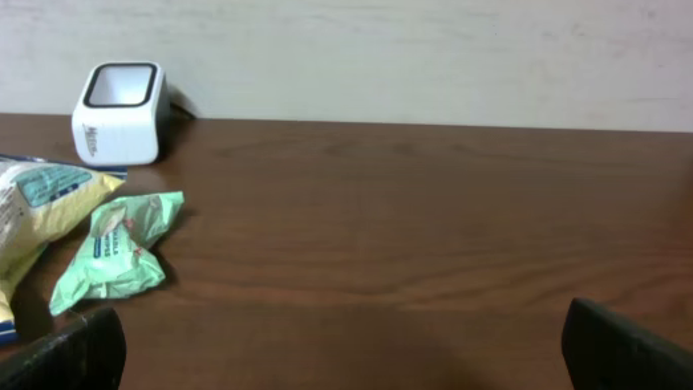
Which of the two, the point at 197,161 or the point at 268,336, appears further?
the point at 197,161

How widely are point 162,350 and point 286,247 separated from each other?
0.423 feet

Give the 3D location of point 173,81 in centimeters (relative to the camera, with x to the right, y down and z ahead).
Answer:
(-23.6, -15.4, 57.5)

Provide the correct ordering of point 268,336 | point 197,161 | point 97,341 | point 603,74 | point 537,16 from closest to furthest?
point 97,341 < point 268,336 < point 197,161 < point 537,16 < point 603,74

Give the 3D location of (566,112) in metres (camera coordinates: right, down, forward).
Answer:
(0.310, -0.117, 0.611)

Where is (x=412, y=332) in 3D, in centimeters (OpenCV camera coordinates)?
(4.5, 9.5, 30.1)

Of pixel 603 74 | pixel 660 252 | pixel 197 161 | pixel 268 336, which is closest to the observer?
pixel 268 336

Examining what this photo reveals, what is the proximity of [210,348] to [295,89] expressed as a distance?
391mm

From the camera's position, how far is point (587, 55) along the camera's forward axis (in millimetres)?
570

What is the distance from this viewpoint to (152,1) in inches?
20.52

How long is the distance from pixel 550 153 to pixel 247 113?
406 mm

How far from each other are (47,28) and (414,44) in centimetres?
47.3

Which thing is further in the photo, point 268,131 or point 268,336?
point 268,131

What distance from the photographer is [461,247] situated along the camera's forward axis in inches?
15.05

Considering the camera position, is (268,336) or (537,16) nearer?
(268,336)

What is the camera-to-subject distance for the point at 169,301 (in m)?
0.315

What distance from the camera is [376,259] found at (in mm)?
364

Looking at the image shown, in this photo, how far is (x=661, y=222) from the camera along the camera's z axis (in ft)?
1.408

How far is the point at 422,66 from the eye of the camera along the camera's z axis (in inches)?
22.55

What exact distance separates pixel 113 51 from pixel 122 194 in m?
0.237

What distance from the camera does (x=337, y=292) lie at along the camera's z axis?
0.330 metres

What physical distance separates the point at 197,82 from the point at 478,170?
0.384m

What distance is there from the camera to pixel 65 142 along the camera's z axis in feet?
1.717
